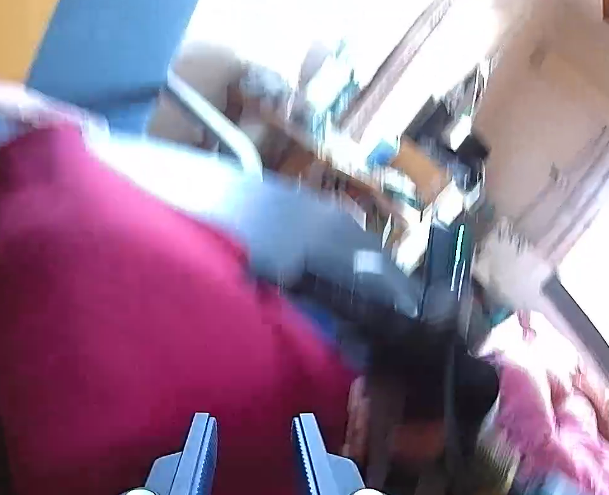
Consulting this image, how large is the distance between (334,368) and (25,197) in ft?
0.620

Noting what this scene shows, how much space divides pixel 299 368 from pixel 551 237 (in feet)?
9.540

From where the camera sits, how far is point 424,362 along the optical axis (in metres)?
0.191

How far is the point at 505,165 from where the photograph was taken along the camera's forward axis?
262.4cm

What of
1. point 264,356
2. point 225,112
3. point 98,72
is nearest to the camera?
point 264,356

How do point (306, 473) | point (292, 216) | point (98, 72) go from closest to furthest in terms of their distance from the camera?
1. point (306, 473)
2. point (292, 216)
3. point (98, 72)

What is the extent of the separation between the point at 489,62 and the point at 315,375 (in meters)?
2.161

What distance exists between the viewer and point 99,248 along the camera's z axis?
147 mm

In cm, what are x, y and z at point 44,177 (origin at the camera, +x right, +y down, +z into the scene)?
(-12.8, -4.1, 16.4)

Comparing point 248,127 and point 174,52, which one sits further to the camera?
point 248,127

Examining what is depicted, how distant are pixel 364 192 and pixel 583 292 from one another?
198.8cm

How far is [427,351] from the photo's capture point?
192mm

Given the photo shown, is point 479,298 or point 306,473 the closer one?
point 306,473

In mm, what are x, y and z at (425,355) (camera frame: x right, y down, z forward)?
(65, 54, 192)

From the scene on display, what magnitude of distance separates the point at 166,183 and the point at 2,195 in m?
0.315

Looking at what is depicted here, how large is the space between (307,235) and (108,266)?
1.576ft

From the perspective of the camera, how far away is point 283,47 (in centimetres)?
144.4

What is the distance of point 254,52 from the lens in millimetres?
1376

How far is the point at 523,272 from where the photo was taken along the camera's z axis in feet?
8.126

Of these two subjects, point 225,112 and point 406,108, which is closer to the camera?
point 225,112

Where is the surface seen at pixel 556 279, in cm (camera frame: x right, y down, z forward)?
(179.2, 13.6, 234.9)

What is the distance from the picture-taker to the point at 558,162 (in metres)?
2.421

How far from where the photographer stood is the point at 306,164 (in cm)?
121.5
